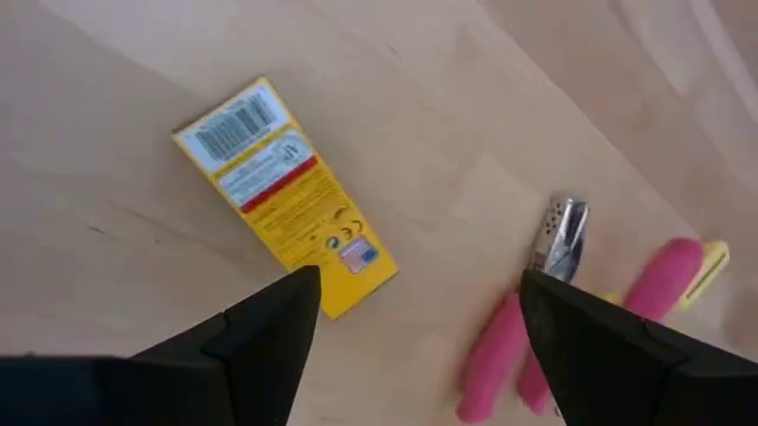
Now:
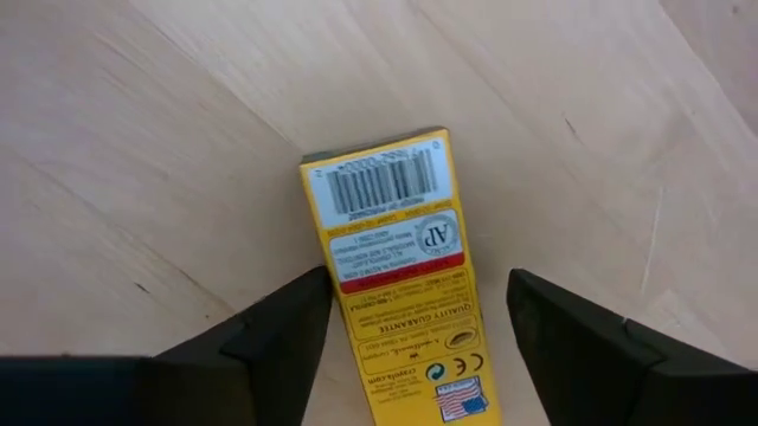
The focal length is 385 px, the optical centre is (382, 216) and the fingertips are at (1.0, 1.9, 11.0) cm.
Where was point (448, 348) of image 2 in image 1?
[334, 224]
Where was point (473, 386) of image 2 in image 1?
[362, 243]
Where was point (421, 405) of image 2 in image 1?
[333, 269]
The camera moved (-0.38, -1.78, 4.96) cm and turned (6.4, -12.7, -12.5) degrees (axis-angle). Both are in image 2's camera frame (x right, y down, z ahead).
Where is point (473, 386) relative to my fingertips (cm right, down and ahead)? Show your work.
In image 1: (362, 243)
Lens distortion: small
Corrected for the turn = (362, 243) rotated by (-6.4, 12.7, 12.5) degrees = (437, 291)
Disparity in y = 291 - 386 = -95 px
Pixels from centre = 291 - 216 = 75 px
Depth = (focal length × move down - pixels from centre × move ahead) / disparity = (385 × (-1.78) - 75 × 4.96) / (-95) = (-685.3 - 372) / (-95) = -1057.3 / (-95) = 11.1 cm
Right of the camera = (x - centre x) × depth / focal length = (473 - 382) × 11.1 / 385 = 2.6 cm
Down from the camera = (y - centre y) × depth / focal length = (386 - 216) × 11.1 / 385 = 4.9 cm
Offset = (right, down, depth) - fingertips = (2.6, 4.9, 11.1) - (1.0, 1.9, 11.0) = (1.6, 3.0, 0.1) cm
Is that point where the fingertips would close? no
